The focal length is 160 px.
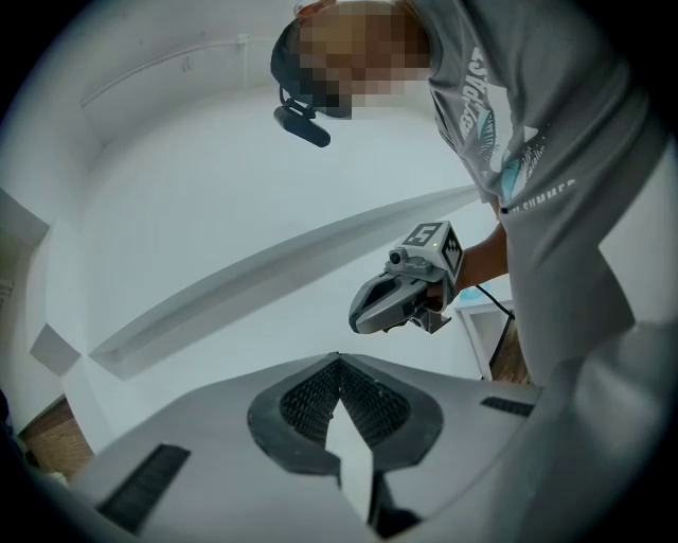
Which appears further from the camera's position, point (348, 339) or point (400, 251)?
point (348, 339)

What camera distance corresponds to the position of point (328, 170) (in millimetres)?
654

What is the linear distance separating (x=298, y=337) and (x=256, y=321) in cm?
17.0

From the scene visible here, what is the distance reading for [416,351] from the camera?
0.722 m

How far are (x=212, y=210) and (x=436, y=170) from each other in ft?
4.922

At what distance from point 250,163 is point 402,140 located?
3.606 ft

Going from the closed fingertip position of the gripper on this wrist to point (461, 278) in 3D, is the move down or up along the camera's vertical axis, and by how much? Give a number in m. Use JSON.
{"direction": "up", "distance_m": 0.046}

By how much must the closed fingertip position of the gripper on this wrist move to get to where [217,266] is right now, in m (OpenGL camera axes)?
(-0.379, 0.075, -0.309)

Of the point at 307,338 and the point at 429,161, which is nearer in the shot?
the point at 307,338

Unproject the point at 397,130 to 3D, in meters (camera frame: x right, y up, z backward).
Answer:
(0.467, 1.147, -0.988)

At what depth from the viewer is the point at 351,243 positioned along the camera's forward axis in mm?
730

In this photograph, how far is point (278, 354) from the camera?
1.821 ft

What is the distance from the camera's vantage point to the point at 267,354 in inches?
21.39

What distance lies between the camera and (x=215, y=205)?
451 mm

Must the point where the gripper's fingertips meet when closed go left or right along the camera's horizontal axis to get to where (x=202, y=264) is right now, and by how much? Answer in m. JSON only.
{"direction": "left", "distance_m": 0.430}

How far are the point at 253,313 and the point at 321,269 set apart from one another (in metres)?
0.320

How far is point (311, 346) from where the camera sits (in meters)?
0.600

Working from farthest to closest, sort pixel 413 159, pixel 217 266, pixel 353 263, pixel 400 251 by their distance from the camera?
pixel 413 159 > pixel 353 263 > pixel 217 266 > pixel 400 251

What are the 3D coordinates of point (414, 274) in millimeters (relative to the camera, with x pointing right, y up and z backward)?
(102, 0, -204)

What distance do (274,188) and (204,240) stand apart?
309 mm

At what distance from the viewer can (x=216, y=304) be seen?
1.701 ft

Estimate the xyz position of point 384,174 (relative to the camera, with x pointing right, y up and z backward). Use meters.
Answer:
(0.245, 0.548, -0.782)

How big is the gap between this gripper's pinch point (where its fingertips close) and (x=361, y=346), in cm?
60.8

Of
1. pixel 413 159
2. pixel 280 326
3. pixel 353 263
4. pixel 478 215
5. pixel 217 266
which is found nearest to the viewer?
pixel 217 266

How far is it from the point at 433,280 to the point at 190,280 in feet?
2.011

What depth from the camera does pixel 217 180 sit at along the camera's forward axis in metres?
0.485
